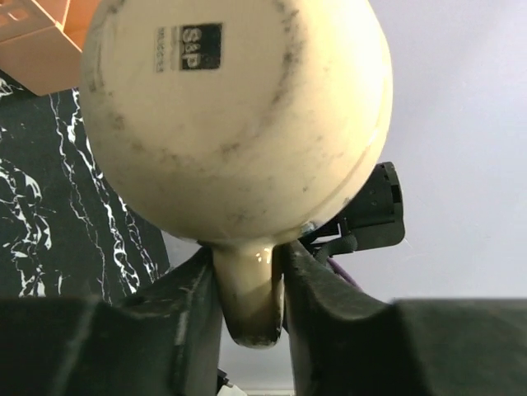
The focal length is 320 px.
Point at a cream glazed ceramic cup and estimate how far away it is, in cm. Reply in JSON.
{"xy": [236, 115], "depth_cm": 8.5}
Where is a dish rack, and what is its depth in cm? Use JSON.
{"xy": [43, 32], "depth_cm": 27.3}
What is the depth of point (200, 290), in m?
0.09
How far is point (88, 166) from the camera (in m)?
0.41
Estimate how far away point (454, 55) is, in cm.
43.6
